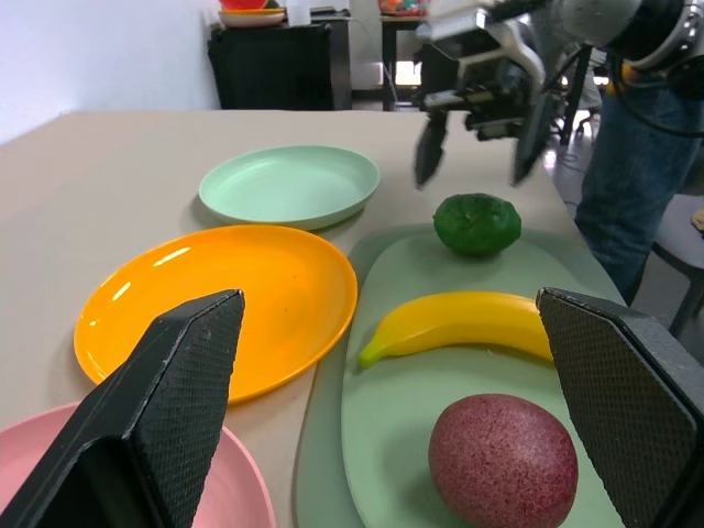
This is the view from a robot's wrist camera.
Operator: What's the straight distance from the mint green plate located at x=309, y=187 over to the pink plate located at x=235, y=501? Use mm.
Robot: The distance is about 353 mm.
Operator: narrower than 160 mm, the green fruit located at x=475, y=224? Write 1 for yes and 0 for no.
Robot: 1
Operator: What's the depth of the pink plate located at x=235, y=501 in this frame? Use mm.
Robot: Looks like 204 mm.
